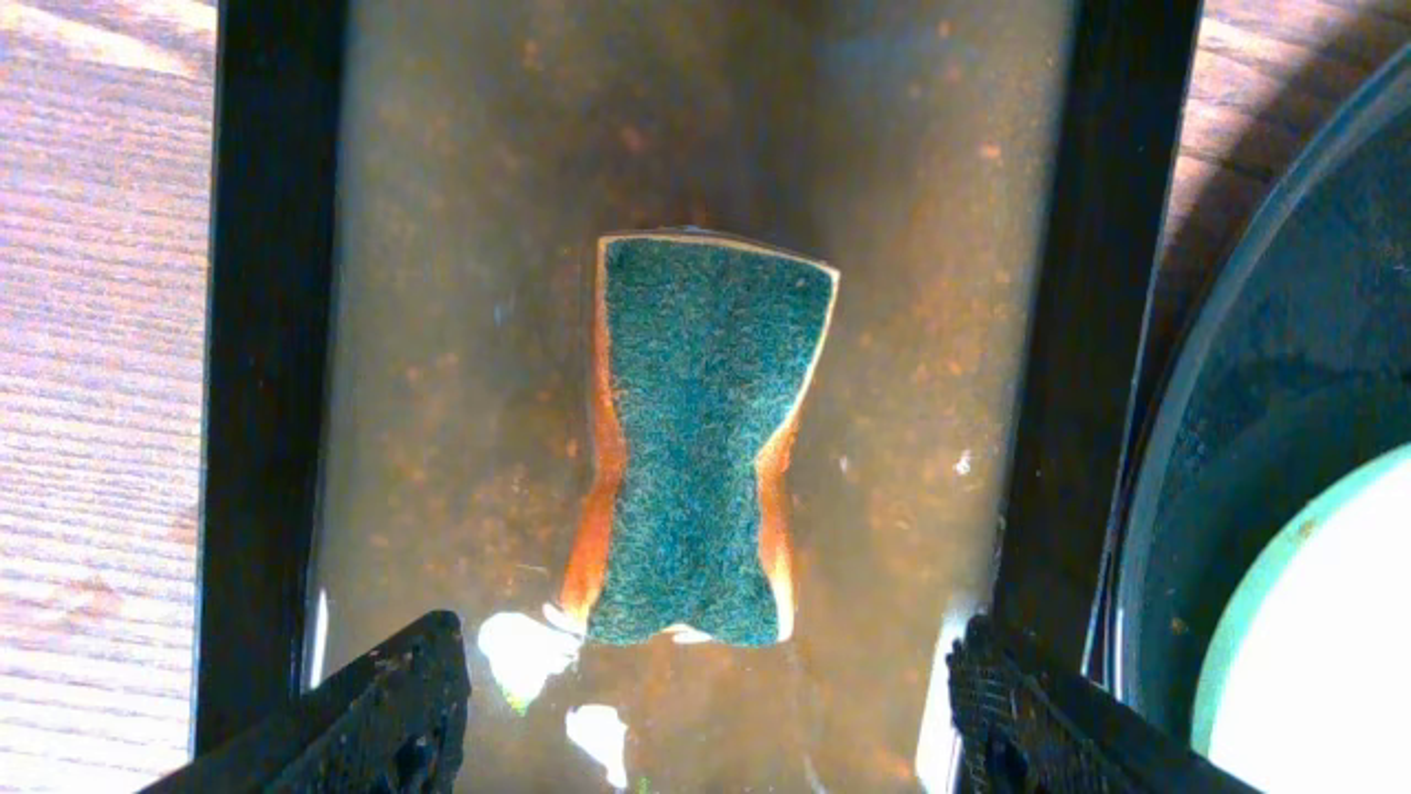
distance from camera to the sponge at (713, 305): 0.146 m
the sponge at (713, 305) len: 0.083 m
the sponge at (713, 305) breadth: 0.043 m
